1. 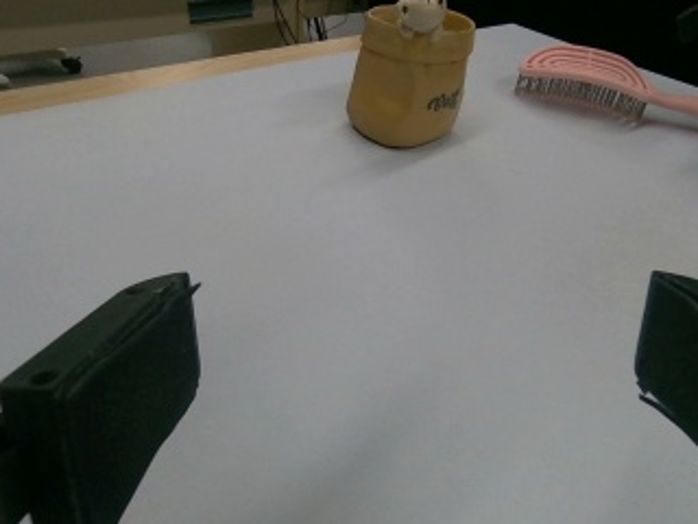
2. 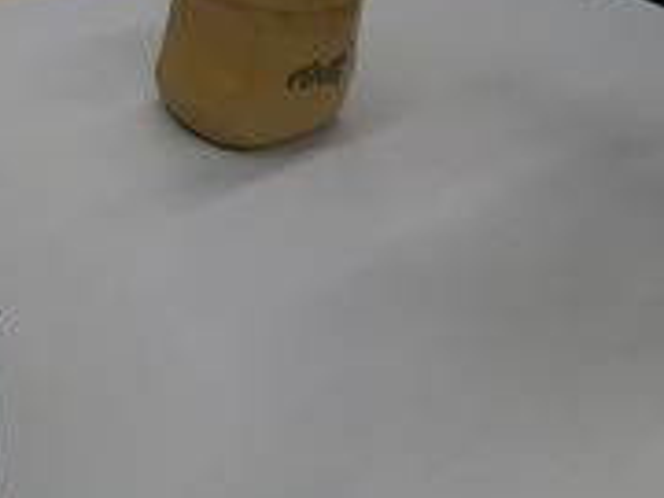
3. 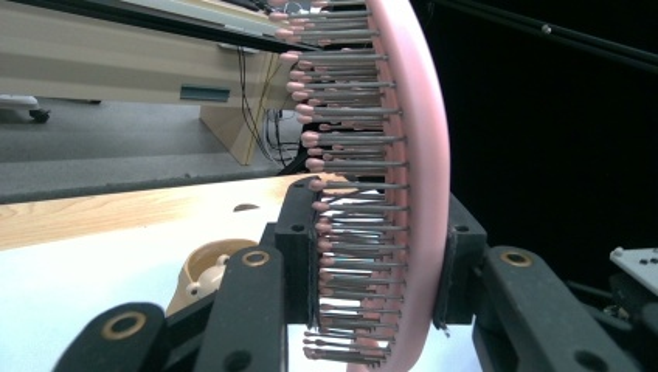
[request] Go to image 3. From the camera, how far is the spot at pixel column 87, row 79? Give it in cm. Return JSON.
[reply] {"result_cm": 116.2}
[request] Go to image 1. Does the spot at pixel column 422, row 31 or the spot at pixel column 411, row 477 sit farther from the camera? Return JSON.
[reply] {"result": "spot at pixel column 422, row 31"}
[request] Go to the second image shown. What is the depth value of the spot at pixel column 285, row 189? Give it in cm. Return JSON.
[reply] {"result_cm": 31.5}
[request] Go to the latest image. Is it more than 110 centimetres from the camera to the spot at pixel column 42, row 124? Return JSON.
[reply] {"result": true}
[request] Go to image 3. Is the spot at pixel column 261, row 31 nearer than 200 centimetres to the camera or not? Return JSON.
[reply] {"result": true}
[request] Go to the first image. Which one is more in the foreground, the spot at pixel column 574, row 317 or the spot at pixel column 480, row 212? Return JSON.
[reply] {"result": "spot at pixel column 574, row 317"}
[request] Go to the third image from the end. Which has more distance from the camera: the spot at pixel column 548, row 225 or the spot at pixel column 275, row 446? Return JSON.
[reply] {"result": "spot at pixel column 548, row 225"}
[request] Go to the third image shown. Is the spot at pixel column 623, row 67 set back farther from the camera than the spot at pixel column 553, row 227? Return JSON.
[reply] {"result": false}
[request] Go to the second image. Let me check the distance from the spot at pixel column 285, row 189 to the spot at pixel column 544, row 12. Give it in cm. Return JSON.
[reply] {"result_cm": 30.3}
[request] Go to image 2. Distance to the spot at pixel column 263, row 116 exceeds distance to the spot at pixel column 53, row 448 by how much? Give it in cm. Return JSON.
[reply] {"result_cm": 12.0}
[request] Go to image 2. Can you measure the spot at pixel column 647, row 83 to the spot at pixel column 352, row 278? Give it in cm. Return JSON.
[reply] {"result_cm": 27.9}
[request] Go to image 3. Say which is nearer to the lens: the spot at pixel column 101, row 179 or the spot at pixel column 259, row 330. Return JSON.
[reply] {"result": "spot at pixel column 259, row 330"}
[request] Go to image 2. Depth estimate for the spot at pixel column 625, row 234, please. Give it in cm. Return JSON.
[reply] {"result_cm": 33.8}
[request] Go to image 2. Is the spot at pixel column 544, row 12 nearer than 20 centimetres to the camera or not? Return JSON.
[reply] {"result": false}
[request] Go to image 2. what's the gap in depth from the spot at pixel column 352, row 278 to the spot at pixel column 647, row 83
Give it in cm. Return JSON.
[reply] {"result_cm": 19.4}
